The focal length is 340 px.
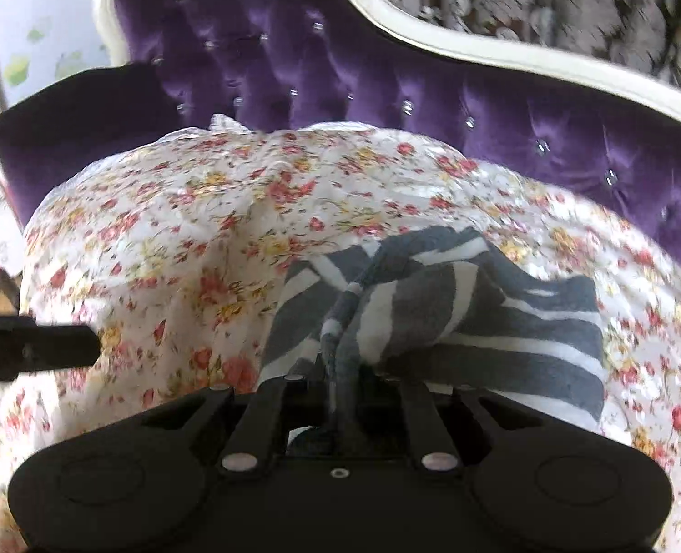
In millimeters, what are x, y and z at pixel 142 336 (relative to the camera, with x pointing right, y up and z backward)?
(-143, -43, -214)

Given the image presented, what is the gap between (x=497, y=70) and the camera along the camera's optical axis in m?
0.339

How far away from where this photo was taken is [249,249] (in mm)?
279

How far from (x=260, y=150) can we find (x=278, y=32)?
8.99 inches

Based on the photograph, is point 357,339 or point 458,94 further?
point 458,94

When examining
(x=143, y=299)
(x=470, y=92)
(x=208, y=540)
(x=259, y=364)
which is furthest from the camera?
(x=470, y=92)

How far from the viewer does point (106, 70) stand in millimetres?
415

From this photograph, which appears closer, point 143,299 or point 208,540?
point 208,540

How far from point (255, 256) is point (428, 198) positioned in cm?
18.0

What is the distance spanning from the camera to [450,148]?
404 millimetres

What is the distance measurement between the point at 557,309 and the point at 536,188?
243mm

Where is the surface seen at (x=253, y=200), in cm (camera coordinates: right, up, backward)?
(-8.0, 7.0, -30.1)

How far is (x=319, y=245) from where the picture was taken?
0.270 meters

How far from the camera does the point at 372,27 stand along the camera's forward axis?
0.401 metres

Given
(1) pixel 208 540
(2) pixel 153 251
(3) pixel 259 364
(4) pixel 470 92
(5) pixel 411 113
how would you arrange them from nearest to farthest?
(1) pixel 208 540
(3) pixel 259 364
(2) pixel 153 251
(4) pixel 470 92
(5) pixel 411 113

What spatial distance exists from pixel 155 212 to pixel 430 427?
13.63 inches

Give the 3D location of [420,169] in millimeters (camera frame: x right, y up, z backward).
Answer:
(92, 124, -373)

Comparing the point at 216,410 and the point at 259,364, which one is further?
the point at 259,364

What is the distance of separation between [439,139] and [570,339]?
1.161 ft

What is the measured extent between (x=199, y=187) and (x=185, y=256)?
0.119m

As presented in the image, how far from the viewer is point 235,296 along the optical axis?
0.238 metres

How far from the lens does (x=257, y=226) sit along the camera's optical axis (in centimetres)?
29.4

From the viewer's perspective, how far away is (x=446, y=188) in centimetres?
34.1
